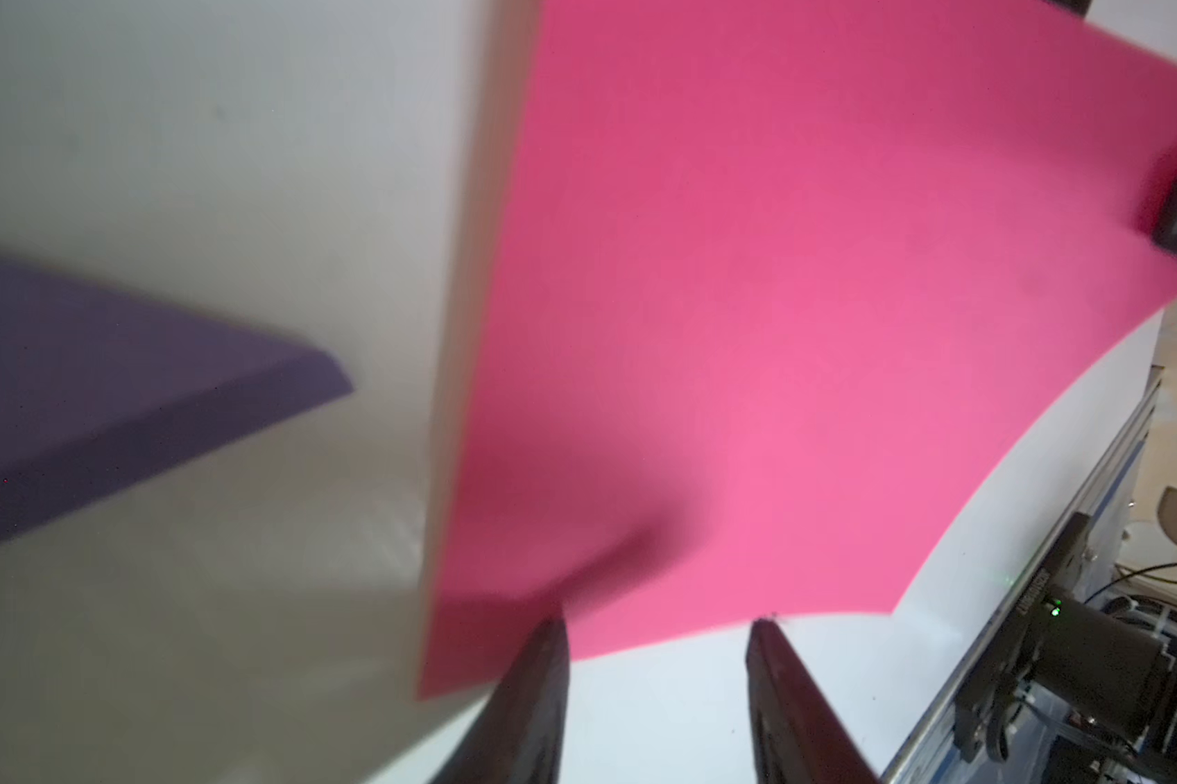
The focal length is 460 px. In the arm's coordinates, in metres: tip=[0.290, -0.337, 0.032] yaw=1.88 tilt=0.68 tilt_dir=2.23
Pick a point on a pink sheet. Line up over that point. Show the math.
Pink sheet: at (820, 240)
Going straight down, the gripper lands at: (614, 597)
Offset right in the image ≈ 0.034 m
Offset up in the image ≈ 0.075 m
Image right, in the arm's axes = (cos(yaw), sin(yaw)) = (cos(1.88), sin(1.88)) = (-0.304, 0.953)
Image up, in the arm's axes = (-sin(yaw), cos(yaw)) = (-0.953, -0.304)
Move = offset right × image right + offset up × image up = 0.034 × (-0.304, 0.953) + 0.075 × (-0.953, -0.304) = (-0.082, 0.010) m
New position = tip + move = (0.290, -0.337) + (-0.082, 0.010) = (0.208, -0.327) m
Distance to move = √((-0.082)² + 0.010²) = 0.083 m
Lined up before the move (within 0.02 m)? 0.083 ≥ 0.02, so no
